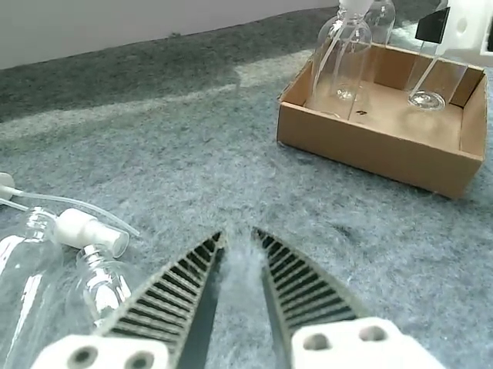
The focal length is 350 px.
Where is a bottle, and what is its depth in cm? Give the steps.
Location: (344, 38)
Edges: (316, 50), (366, 61)
Span in the image = √((366 - 316)² + (61 - 50)²) = 51 px
Physical span ≈ 4.0 cm
Depth = focal length × physical span / span in the image = 350 × 4.0 / 51 = 27.5 cm
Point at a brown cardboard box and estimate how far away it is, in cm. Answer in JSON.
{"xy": [432, 151], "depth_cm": 24.8}
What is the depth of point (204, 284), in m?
0.11
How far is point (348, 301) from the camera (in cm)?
9.2
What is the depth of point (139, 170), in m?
0.28
